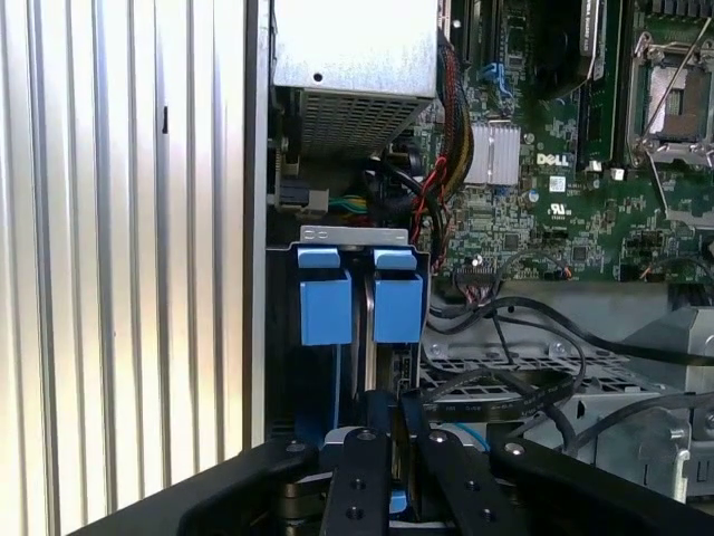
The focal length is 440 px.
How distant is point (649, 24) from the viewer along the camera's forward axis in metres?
0.334

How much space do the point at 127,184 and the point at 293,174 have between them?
17.1cm

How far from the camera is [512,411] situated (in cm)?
23.7

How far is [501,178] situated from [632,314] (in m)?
0.169

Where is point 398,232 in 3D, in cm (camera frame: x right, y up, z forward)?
(1.7, 1.7, 18.1)

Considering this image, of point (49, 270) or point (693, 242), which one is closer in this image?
point (49, 270)

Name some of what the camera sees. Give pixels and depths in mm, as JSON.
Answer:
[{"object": "perforated cage", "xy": [608, 370], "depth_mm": 312}]

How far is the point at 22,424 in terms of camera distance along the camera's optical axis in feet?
1.021

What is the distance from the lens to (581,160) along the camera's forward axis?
330 millimetres

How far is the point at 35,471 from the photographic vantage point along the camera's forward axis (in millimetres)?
314

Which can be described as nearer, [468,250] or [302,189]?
[302,189]

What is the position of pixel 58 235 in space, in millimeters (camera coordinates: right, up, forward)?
(-209, 27, 308)

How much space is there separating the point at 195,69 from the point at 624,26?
1.053ft

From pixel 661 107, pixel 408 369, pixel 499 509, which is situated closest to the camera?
pixel 499 509

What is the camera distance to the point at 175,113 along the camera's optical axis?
31.7 centimetres

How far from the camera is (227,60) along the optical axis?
0.321 m

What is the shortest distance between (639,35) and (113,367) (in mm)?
468

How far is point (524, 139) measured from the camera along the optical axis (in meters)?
0.326
